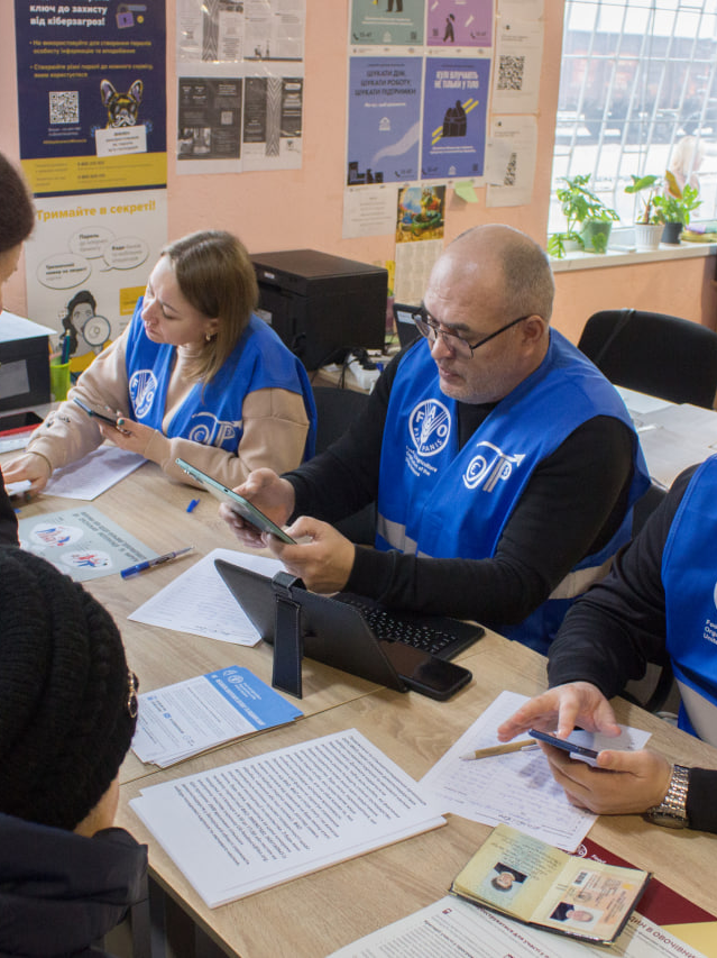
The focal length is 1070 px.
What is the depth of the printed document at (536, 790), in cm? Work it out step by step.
Opposite edges: (421, 785), (649, 733)
True size: about 32.1 cm
Size in the image = sqrt((649 - 421)^2 + (785 - 733)^2) = 234 px
Distance from the camera = focal length * true size / size in the image = 1070 * 32.1 / 234 = 146.8 cm
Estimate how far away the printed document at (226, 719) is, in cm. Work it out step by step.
Opposite edges: (132, 749), (280, 694)
True size: about 23.8 cm
Size in the image = sqrt((280 - 132)^2 + (749 - 694)^2) = 158 px
Distance from the camera = focal length * true size / size in the image = 1070 * 23.8 / 158 = 161.2 cm
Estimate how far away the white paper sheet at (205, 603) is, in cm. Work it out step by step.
Opposite edges: (131, 613), (259, 641)
True size: about 23.7 cm
Size in the image = sqrt((259 - 131)^2 + (641 - 613)^2) = 131 px
Distance from the camera = focal length * true size / size in the image = 1070 * 23.7 / 131 = 193.6 cm
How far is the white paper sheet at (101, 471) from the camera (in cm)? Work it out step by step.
Opposite edges: (43, 492), (146, 461)
True size: about 26.0 cm
Size in the image = sqrt((146 - 43)^2 + (492 - 461)^2) = 108 px
Distance from the camera = focal length * true size / size in the image = 1070 * 26.0 / 108 = 257.6 cm
